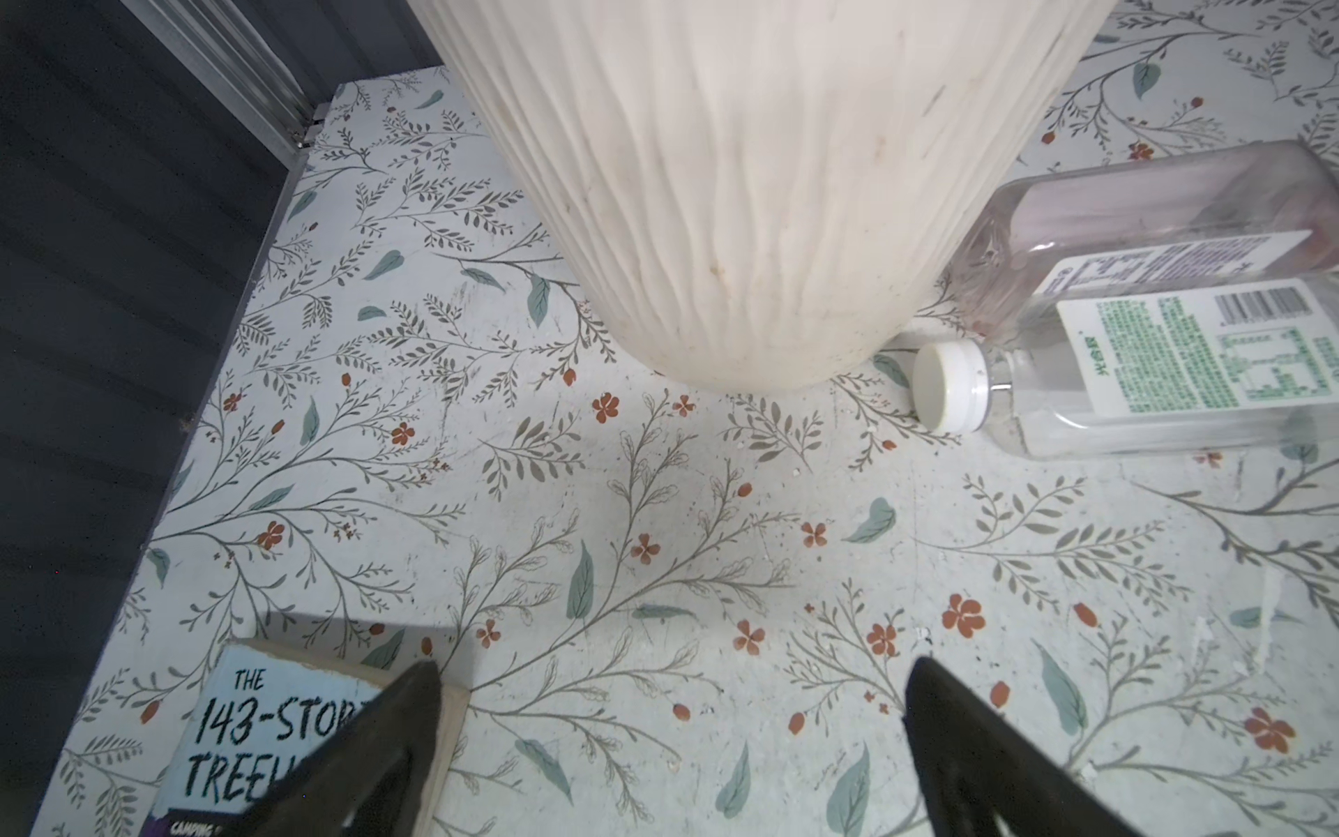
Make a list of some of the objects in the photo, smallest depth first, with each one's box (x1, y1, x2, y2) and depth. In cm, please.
1. white ribbed pot: [411, 0, 1112, 392], 13.0 cm
2. clear plastic bottle: [911, 275, 1339, 460], 19.7 cm
3. clear plastic bottle: [948, 141, 1339, 344], 20.4 cm
4. blue book: [140, 640, 469, 837], 21.5 cm

